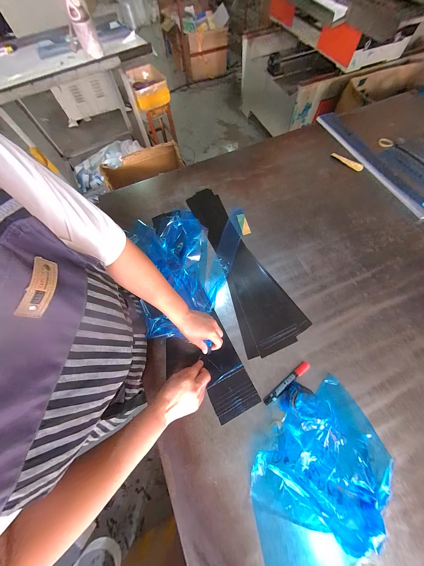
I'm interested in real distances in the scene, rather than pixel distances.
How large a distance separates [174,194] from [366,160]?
72.9cm

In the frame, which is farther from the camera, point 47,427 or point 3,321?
point 47,427

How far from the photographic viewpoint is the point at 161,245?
0.562 metres

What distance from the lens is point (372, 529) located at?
1.035ft

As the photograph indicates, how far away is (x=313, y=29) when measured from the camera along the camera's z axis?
1228 mm

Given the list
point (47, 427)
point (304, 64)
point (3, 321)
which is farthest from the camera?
point (304, 64)

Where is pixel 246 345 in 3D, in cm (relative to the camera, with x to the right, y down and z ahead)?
(8.8, 16.0, 46.1)

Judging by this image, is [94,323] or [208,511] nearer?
[94,323]

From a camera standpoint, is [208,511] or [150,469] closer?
[208,511]

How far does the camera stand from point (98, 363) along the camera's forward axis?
226 mm

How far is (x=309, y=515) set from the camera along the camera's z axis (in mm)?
346

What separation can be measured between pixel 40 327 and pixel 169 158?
116.4 centimetres

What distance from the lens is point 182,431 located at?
39.8 centimetres

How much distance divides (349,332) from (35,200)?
64.0cm

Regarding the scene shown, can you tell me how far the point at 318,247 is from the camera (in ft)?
1.822

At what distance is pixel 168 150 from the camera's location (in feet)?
3.351

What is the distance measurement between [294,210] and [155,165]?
88.9cm

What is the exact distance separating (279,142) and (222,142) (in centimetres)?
167.5

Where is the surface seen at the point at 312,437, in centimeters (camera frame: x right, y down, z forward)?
(20.0, 30.6, 35.4)

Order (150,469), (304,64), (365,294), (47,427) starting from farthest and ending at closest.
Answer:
(304,64) → (150,469) → (365,294) → (47,427)

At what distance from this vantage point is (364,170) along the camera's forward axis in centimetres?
65.6

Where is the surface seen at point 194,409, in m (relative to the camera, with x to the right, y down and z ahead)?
(-0.036, 0.255, 0.359)

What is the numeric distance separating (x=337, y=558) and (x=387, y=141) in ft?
3.937
